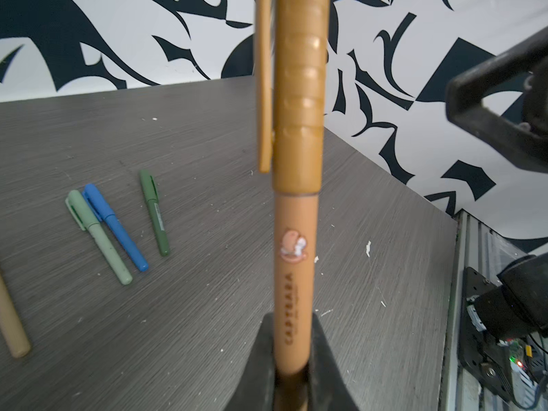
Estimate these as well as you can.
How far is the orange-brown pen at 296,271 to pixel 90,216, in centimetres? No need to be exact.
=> 31
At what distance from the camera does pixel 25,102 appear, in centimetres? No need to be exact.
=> 38
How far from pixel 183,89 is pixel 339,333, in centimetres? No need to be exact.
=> 58
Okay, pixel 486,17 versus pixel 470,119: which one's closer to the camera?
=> pixel 470,119
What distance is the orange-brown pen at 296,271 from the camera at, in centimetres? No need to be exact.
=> 6
